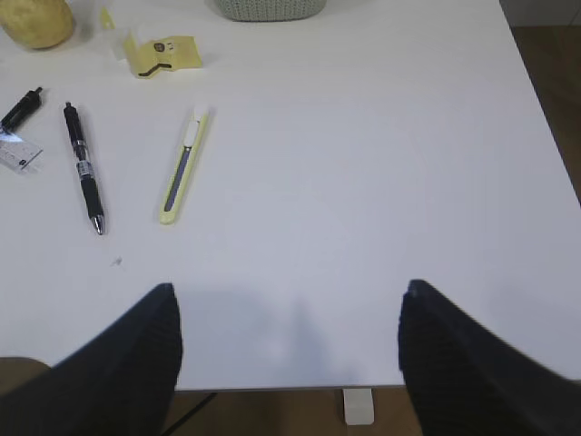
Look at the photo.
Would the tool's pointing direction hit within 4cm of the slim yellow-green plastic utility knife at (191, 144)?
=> no
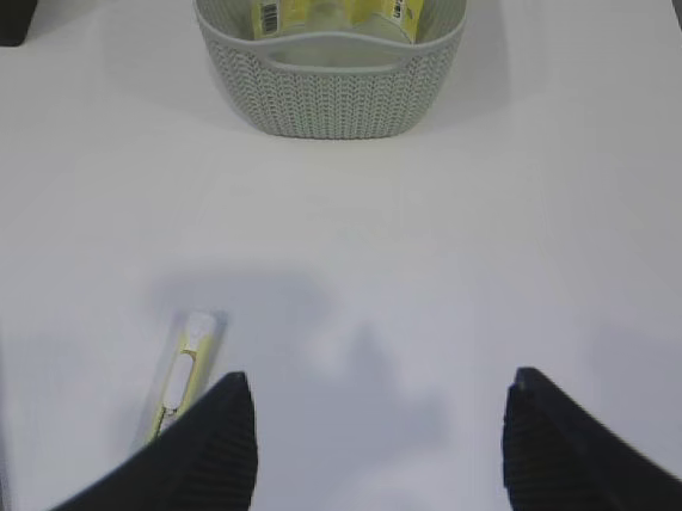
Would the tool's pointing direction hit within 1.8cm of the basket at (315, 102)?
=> no
